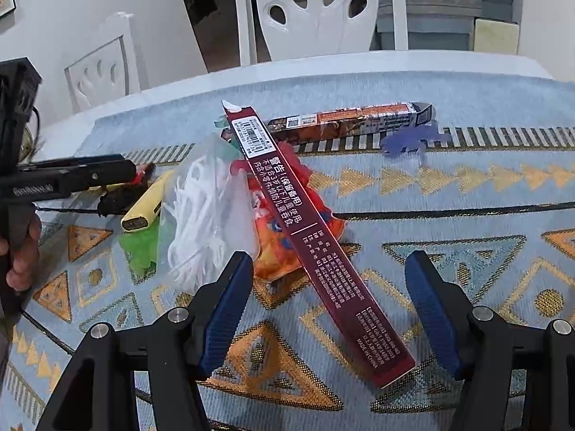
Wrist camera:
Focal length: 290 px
Determine the physical width of the long red wrapper. [centimeters] Tell me briefly.
Answer:
Approximately 1.7 cm.
The long red wrapper near (338, 284) from the patterned cloth near (520, 208), distance? [centimeters] Tell me briefly.
Answer:
Around 13.0 cm.
farther from camera: the patterned cloth or the long red wrapper? Answer in a sentence.
Answer:
The patterned cloth is the farther one.
